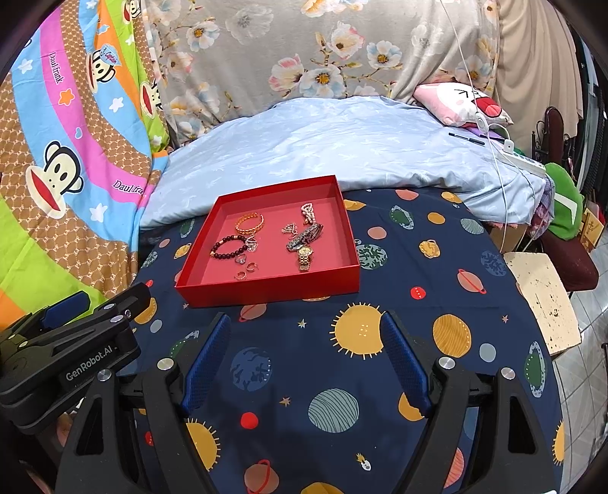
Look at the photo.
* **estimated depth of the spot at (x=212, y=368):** 9 cm.
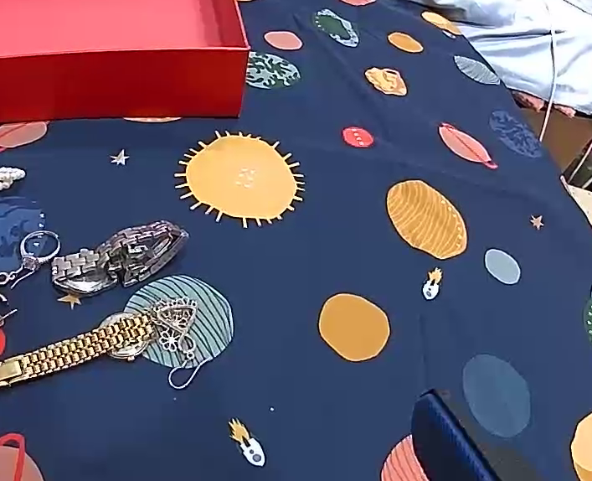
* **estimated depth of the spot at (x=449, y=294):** 26 cm.
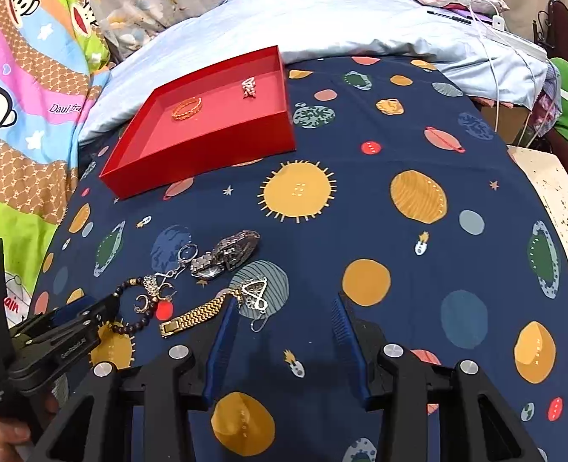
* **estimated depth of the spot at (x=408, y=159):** 23 cm.
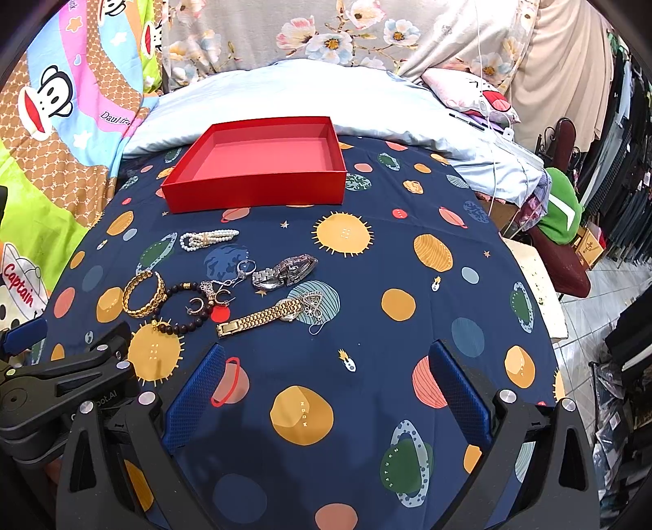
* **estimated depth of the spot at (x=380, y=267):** 26 cm.
